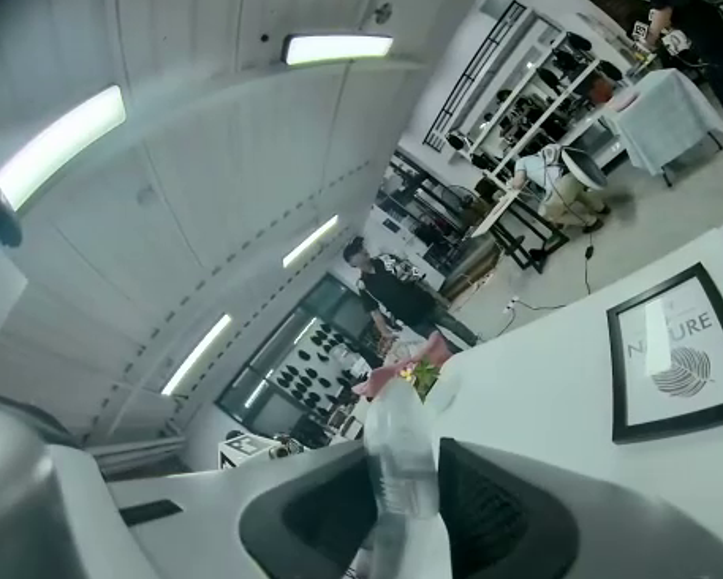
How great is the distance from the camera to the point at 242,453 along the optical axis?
0.286 meters

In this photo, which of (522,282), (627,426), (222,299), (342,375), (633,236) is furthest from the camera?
(342,375)

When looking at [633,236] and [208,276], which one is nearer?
[633,236]

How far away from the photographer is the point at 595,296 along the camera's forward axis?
296 millimetres

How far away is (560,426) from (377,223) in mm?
5489

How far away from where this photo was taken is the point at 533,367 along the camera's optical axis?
1.135 feet

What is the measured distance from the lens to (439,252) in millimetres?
5145

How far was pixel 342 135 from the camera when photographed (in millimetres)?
3147

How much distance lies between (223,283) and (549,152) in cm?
394.3

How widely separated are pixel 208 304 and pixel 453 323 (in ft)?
10.046

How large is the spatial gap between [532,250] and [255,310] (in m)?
4.558

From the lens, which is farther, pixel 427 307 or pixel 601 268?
pixel 427 307

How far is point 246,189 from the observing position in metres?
2.476

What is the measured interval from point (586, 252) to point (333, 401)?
463.6 centimetres

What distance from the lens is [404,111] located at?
3824mm

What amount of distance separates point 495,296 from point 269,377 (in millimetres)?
4209

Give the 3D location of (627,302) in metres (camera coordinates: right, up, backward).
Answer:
(0.383, -0.004, -0.216)

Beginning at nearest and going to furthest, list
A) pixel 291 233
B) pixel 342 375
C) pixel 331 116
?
pixel 331 116, pixel 291 233, pixel 342 375

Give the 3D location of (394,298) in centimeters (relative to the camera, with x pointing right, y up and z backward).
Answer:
(29.3, -7.5, -212.4)

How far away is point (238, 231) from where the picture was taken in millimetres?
2810

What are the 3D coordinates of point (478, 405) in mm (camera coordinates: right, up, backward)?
(244, -248, -426)

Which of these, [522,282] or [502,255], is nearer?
[522,282]

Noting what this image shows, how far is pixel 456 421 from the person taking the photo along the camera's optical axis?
45.8 centimetres
